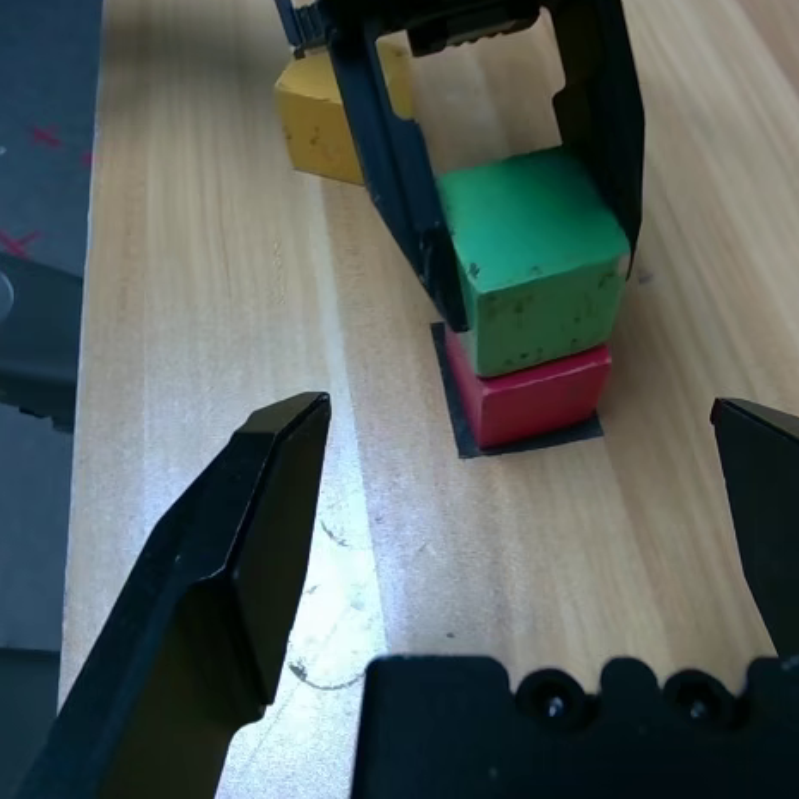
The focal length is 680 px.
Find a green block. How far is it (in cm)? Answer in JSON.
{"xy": [536, 258], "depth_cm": 16.8}
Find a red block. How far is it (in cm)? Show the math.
Pixel: (526, 394)
Endpoints: (459, 389), (598, 401)
Apparent size = sqrt((598 - 459)**2 + (401 - 389)**2) = 140 px
Physical size ~ 4.5 cm
Distance from the camera = focal length * physical size / apparent size = 680 * 4.5 / 140 = 21.9 cm
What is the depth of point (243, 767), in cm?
17.9
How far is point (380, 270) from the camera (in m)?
0.262
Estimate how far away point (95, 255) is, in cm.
26.1
